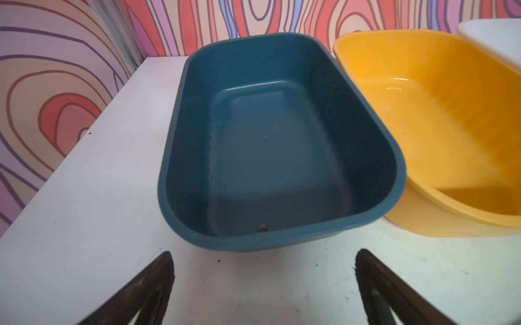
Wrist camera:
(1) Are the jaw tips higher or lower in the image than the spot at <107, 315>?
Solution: Higher.
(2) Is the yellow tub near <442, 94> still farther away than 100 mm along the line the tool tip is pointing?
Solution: Yes.
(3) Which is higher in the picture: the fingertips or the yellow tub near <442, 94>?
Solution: The yellow tub near <442, 94>.
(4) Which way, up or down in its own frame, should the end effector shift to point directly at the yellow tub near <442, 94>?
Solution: Up.
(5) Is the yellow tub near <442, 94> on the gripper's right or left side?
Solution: Right.
